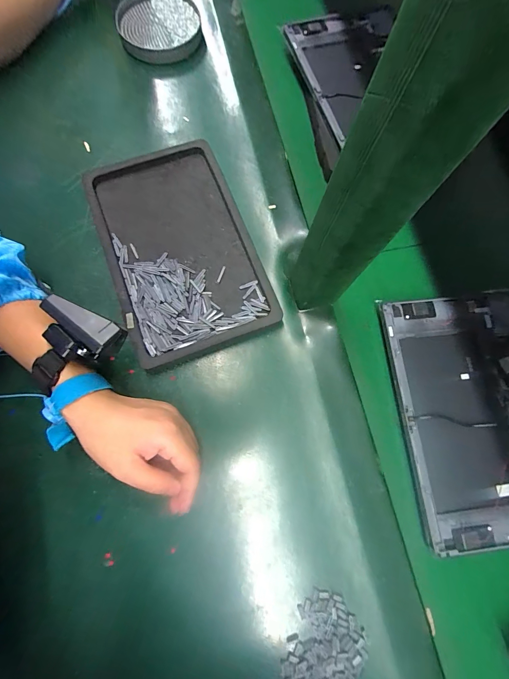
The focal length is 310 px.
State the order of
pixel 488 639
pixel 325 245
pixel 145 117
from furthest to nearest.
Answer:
pixel 145 117 > pixel 488 639 > pixel 325 245

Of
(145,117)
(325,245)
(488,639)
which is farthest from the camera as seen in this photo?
(145,117)

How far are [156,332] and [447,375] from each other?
0.318 meters

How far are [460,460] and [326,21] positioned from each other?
0.586 meters

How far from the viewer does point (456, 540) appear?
0.296 meters

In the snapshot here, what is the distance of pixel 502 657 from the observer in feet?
0.905

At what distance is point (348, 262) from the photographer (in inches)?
9.64

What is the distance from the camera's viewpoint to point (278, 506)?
11.73 inches

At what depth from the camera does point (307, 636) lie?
27.6 centimetres

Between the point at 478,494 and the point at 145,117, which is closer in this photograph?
the point at 478,494

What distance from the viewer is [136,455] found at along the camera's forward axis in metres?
0.253

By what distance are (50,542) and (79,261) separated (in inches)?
11.41

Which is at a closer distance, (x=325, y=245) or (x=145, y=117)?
(x=325, y=245)

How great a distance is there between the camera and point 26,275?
293 mm

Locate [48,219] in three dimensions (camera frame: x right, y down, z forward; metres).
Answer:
(-0.245, -0.143, 0.369)

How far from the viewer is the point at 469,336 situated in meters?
0.352

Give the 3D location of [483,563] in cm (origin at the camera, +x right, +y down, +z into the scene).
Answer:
(22.1, 21.7, 29.9)

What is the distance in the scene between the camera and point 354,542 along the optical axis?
0.959 feet

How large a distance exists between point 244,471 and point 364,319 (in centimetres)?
21.1

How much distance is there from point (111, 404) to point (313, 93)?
0.449m

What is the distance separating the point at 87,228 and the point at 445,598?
21.14 inches

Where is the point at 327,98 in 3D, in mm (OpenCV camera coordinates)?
(96, -317, 416)

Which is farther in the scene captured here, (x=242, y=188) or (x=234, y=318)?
(x=242, y=188)
